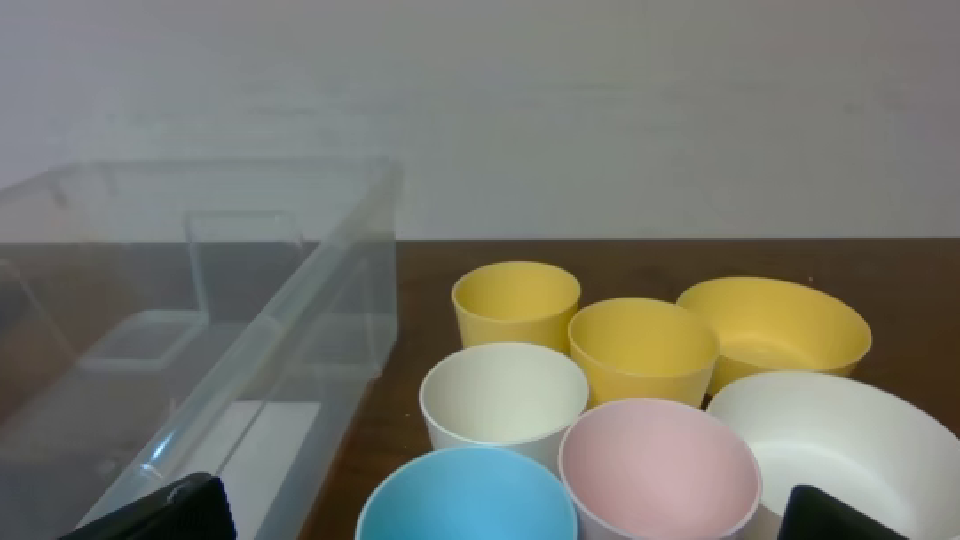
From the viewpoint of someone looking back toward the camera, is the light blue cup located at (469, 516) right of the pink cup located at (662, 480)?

yes

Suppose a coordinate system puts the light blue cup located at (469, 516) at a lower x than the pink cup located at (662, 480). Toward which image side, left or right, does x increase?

right

